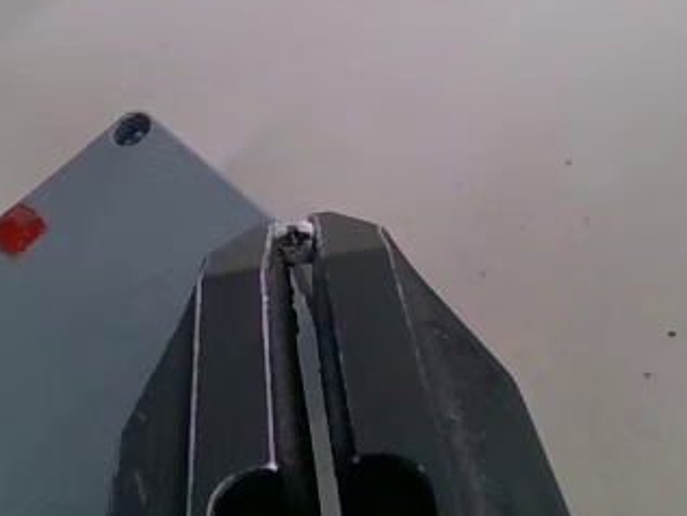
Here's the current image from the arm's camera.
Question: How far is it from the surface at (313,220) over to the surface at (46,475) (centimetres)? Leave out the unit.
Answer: 5.0

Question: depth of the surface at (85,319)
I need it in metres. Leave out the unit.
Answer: 0.126

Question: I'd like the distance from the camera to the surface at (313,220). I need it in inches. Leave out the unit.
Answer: 4.4

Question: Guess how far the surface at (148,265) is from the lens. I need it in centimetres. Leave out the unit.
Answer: 13.0

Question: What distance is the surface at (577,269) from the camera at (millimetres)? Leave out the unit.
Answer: 178

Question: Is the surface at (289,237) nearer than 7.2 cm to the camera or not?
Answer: No

